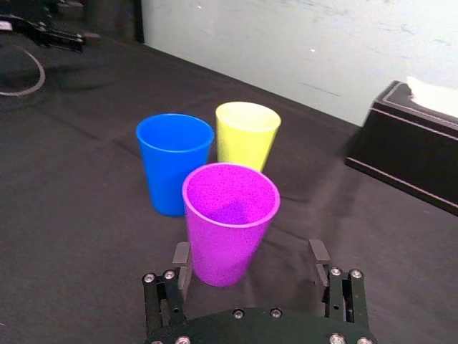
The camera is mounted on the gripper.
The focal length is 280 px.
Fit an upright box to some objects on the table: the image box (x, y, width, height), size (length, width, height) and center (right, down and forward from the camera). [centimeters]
1. purple cup: [182, 163, 99, 124]; [6.5, 6.2, 8.2]; [-0.3, 4.4, 21.2] cm

